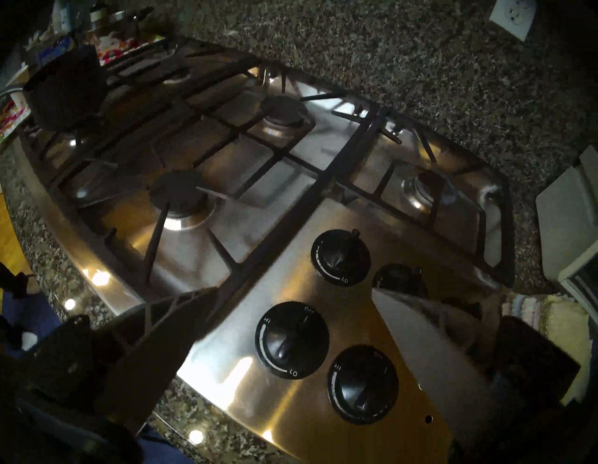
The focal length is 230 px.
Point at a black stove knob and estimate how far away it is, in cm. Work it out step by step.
Pixel: (291, 334)
Endpoints: (265, 313), (319, 366)
Size in pixels = sqrt((319 - 265)^2 + (366 - 313)^2) = 76 px
Actual size ≈ 6.8 cm
Distance from the camera = focal length * actual size / size in pixels = 230 * 6.8 / 76 = 20.6 cm
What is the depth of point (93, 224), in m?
0.22
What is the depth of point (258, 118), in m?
0.34
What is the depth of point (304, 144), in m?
0.34
